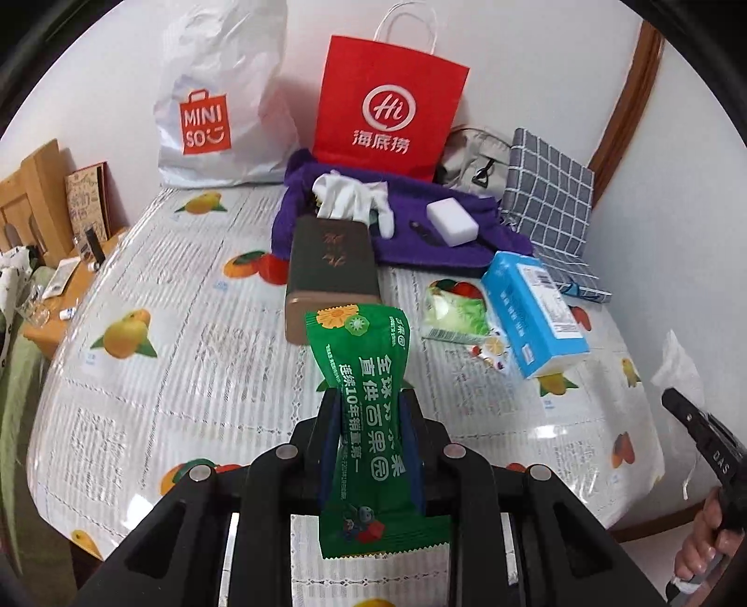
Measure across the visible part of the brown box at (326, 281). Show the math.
Physical size: about 7.7 cm
Edges: (287, 278), (379, 287)
Apparent size = sqrt((379 - 287)^2 + (287 - 278)^2) = 92 px
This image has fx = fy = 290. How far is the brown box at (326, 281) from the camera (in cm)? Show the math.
Distance = focal length * physical size / apparent size = 290 * 7.7 / 92 = 24.3 cm
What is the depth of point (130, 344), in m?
0.212
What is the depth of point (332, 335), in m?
0.131
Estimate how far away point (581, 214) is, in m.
0.476
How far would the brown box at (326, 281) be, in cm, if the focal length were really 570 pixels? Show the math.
Distance = focal length * physical size / apparent size = 570 * 7.7 / 92 = 47.7 cm
